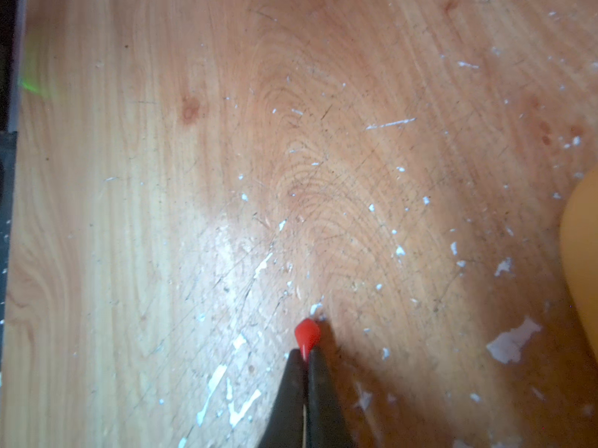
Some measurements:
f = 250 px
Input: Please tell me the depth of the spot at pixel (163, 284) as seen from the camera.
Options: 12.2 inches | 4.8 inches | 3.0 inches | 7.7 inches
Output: 4.8 inches
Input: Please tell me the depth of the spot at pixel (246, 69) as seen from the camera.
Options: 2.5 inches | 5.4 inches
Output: 5.4 inches
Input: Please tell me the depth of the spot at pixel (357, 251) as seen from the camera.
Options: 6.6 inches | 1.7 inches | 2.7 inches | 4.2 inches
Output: 4.2 inches
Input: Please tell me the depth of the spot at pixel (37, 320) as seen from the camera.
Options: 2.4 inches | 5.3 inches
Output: 5.3 inches
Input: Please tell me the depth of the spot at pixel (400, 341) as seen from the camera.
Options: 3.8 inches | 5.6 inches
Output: 3.8 inches
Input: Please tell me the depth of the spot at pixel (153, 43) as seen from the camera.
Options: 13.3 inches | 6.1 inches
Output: 6.1 inches
